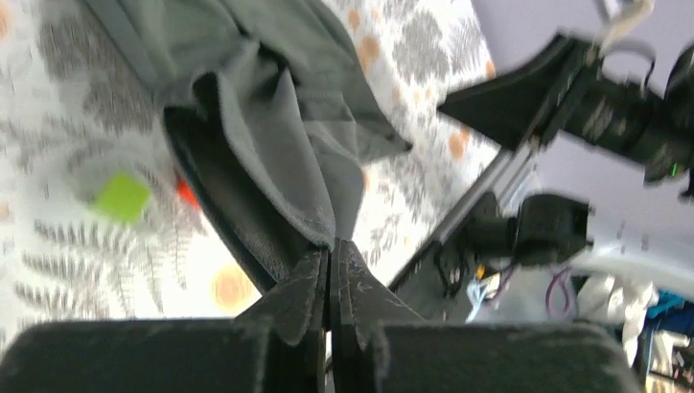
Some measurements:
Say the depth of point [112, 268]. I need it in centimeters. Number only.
27.2
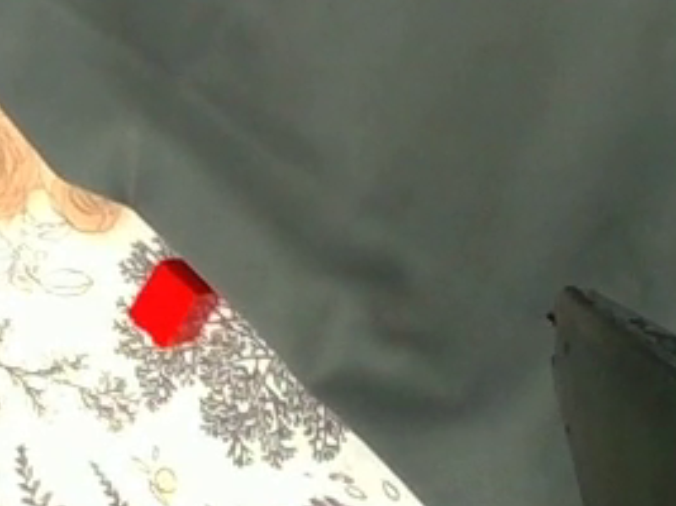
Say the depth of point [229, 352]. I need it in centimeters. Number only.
31.4
